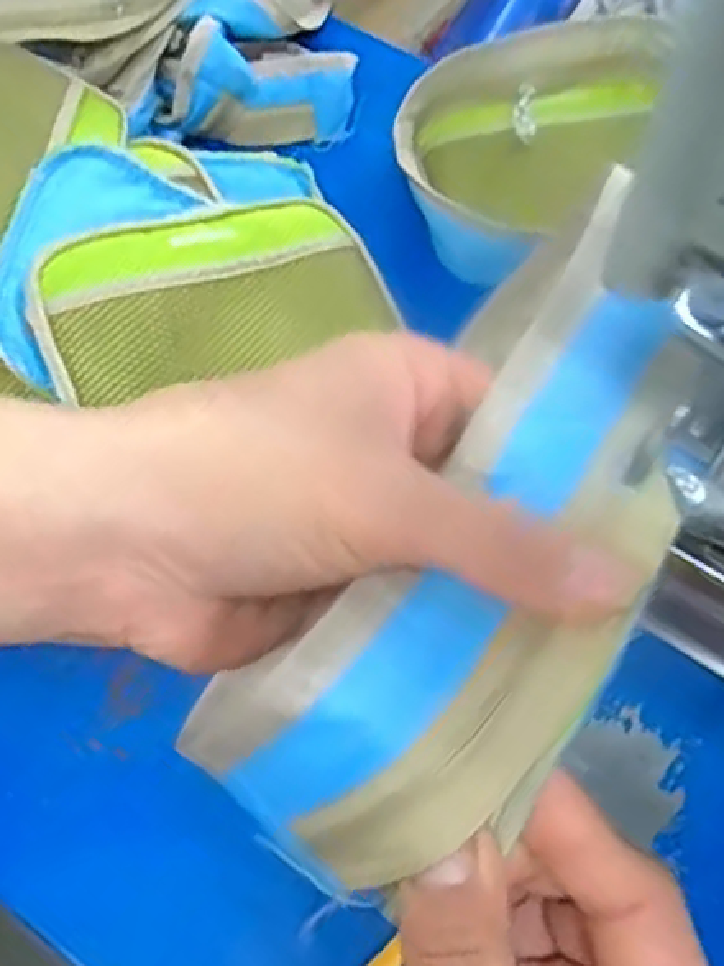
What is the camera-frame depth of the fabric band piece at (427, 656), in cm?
23.0
